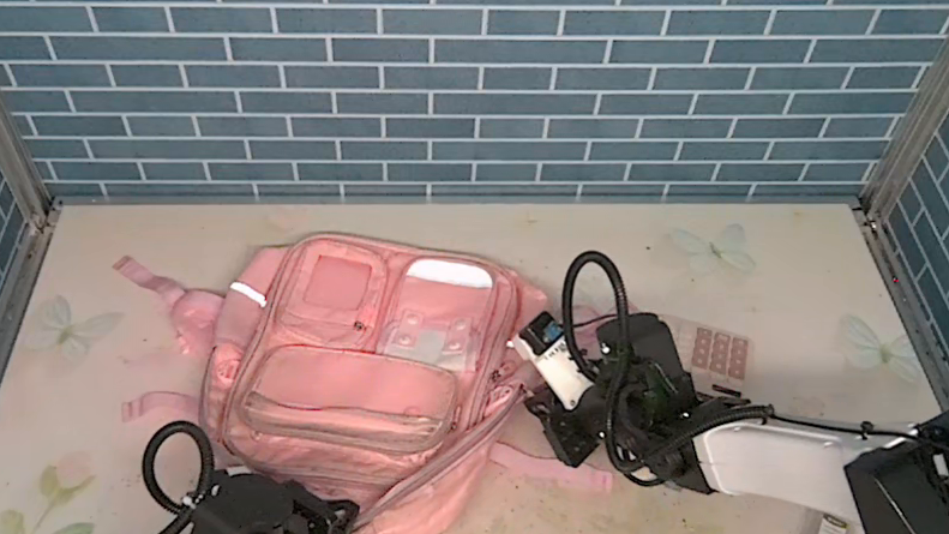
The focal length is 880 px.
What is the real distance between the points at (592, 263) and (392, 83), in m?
0.455
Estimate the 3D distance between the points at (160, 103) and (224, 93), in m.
0.087
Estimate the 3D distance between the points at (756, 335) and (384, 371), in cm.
47.4
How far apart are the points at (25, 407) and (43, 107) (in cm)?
38.8
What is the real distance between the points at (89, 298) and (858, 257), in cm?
101.9
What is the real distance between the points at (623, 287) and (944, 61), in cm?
64.6
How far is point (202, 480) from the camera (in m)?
0.642
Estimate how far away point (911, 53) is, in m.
1.091
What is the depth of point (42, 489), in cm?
96.0
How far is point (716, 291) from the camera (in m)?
1.157
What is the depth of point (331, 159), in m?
1.218
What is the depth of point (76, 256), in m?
1.176
